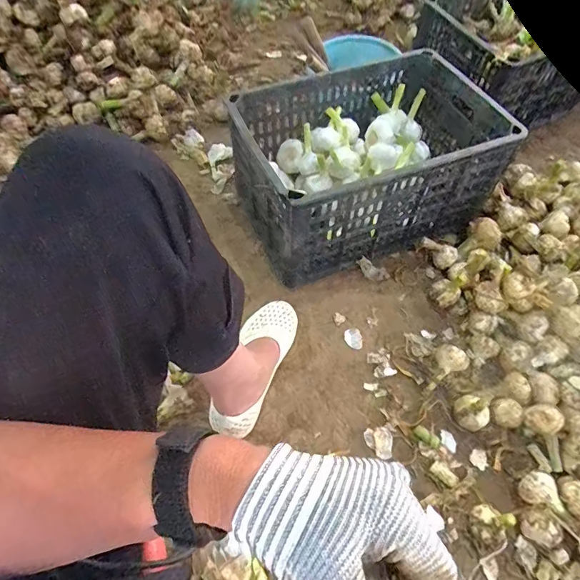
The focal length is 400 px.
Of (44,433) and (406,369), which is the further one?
(406,369)

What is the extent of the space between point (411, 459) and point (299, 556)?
1.534 ft

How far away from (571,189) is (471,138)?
0.885ft

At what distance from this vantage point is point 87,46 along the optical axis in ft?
3.129

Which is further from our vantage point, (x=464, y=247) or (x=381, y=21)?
(x=381, y=21)

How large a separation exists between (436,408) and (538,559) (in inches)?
8.76

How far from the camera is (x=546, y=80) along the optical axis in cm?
86.9

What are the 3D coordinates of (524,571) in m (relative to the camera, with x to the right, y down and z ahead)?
(0.311, 0.373, 0.536)

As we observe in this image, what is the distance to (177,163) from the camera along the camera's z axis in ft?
3.006

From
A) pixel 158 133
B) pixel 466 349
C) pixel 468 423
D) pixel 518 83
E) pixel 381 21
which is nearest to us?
pixel 468 423

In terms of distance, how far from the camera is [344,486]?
0.674 ft

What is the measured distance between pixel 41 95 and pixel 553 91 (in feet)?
3.832

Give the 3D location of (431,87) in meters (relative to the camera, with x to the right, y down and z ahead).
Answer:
(0.283, -0.404, 0.808)

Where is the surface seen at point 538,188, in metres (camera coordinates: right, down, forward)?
(0.492, -0.201, 0.800)

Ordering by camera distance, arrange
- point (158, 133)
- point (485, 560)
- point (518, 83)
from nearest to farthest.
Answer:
point (485, 560)
point (518, 83)
point (158, 133)

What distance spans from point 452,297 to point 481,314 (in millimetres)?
55

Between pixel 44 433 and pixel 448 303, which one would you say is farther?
pixel 448 303

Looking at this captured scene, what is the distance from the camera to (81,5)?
0.929 meters

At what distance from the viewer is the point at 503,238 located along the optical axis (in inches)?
31.73

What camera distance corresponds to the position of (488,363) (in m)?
0.687

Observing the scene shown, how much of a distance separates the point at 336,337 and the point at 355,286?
108 mm

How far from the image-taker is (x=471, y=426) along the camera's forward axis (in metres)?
0.613

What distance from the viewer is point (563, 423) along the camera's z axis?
1.945ft
